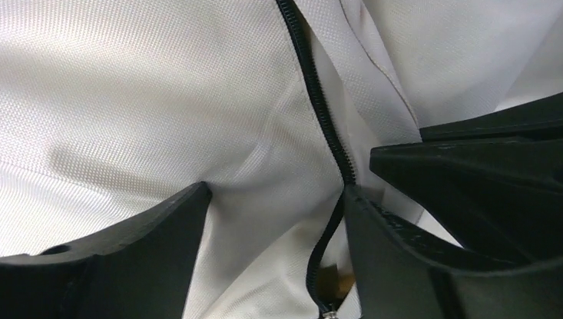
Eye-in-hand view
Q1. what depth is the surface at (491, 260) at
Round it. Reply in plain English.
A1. 7 centimetres, roughly.

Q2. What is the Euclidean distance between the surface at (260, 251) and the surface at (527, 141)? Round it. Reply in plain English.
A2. I'd say 11 centimetres.

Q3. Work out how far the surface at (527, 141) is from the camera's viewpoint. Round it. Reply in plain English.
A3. 9 centimetres, roughly.

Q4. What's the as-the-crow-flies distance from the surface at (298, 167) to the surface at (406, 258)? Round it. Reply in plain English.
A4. It's about 8 centimetres.

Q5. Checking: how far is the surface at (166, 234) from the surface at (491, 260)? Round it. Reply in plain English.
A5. Roughly 9 centimetres.

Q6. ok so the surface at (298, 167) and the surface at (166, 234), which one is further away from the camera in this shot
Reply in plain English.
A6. The surface at (298, 167), I'd say.

